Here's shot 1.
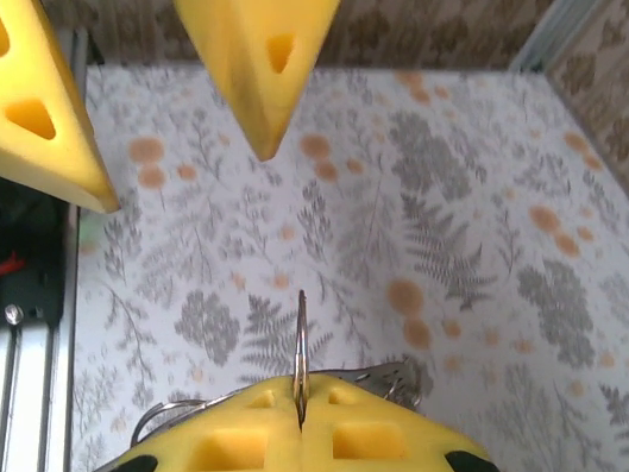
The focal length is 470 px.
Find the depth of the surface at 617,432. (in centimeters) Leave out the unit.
47

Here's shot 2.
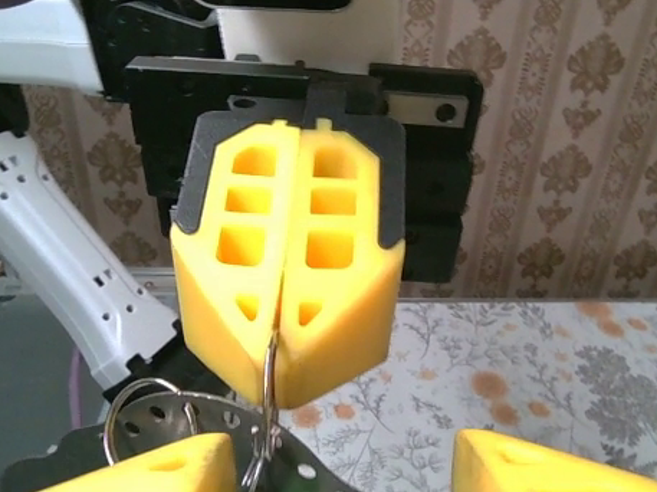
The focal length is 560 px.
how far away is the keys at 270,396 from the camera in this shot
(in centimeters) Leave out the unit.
11

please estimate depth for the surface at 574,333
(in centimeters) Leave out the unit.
68

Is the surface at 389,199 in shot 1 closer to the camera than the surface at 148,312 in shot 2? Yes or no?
no

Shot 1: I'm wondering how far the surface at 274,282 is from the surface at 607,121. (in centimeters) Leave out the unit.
60

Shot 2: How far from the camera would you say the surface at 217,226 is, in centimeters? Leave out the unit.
12

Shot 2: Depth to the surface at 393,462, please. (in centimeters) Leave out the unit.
52

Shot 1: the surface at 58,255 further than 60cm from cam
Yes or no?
no

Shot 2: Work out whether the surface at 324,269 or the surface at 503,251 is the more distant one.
surface at 503,251

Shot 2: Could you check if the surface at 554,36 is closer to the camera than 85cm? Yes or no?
yes

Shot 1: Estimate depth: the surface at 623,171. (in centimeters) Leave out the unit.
71

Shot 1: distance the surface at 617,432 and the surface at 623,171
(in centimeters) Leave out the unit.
41

